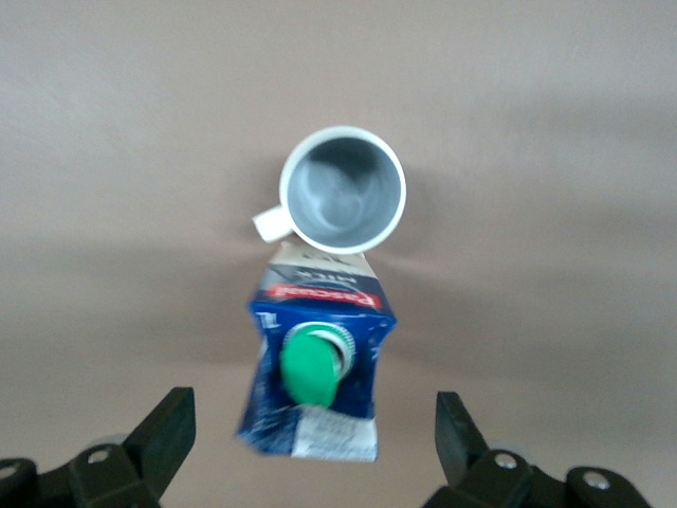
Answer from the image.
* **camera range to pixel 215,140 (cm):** 35.2
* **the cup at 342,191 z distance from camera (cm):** 36.2
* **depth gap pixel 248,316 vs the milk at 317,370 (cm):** 19.9
